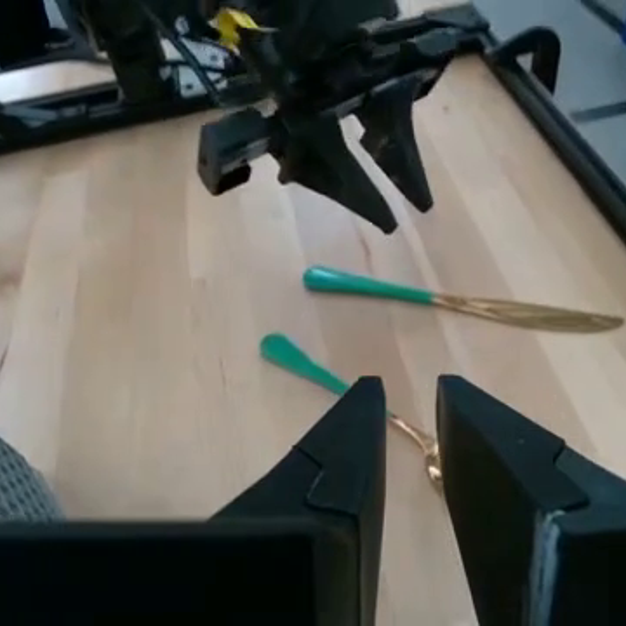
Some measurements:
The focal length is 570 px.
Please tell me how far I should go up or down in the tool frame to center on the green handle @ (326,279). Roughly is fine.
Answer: Down 0.07 m.
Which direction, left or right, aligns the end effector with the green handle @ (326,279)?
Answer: Left.
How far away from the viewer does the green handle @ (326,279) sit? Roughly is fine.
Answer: 0.44 m.
